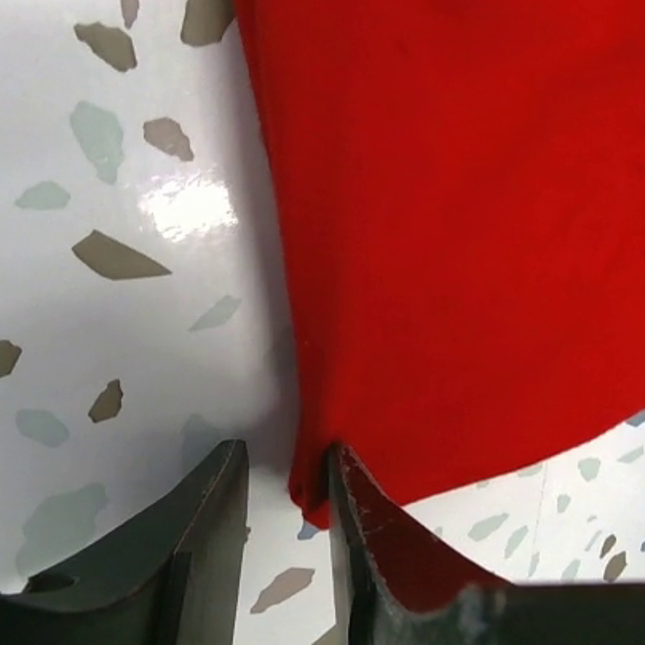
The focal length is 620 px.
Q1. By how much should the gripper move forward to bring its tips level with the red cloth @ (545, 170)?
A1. About 5.0 cm.

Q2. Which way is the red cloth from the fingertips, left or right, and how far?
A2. 6.3 cm right.

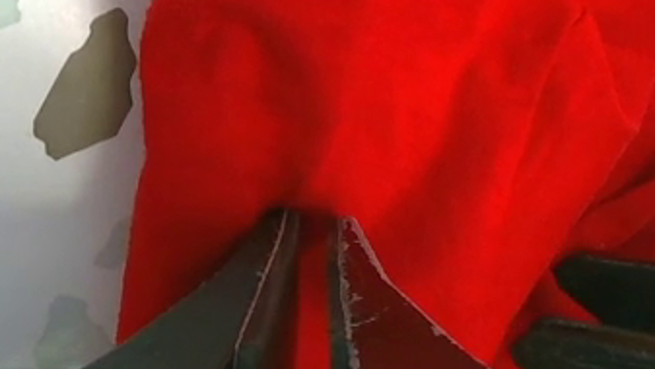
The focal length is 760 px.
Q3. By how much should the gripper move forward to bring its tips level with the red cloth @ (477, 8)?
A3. About 3.4 cm.

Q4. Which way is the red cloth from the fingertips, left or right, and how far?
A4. 3.3 cm right.

